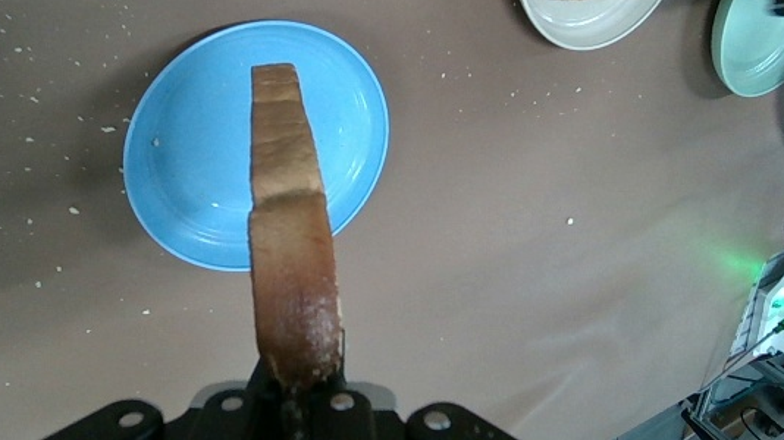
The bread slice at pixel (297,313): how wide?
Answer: About 1.7 cm
